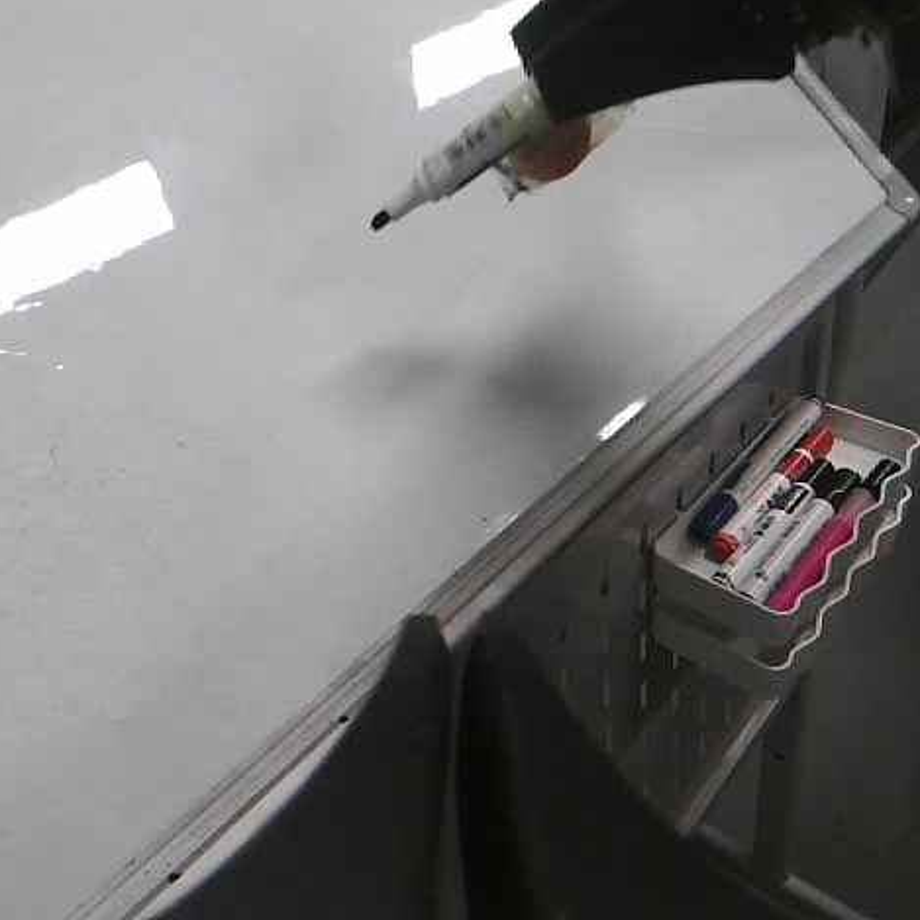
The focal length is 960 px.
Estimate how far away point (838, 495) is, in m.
0.600
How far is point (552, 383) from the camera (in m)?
0.396
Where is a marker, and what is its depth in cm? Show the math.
Location: (518, 116)
Edges: (372, 220), (542, 100)
Size in the image = sqrt((542 - 372)**2 + (220 - 100)**2) = 208 px
Actual size ~ 6.8 cm
Depth = focal length * actual size / size in the image = 960 * 6.8 / 208 = 31.4 cm
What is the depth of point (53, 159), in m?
0.329
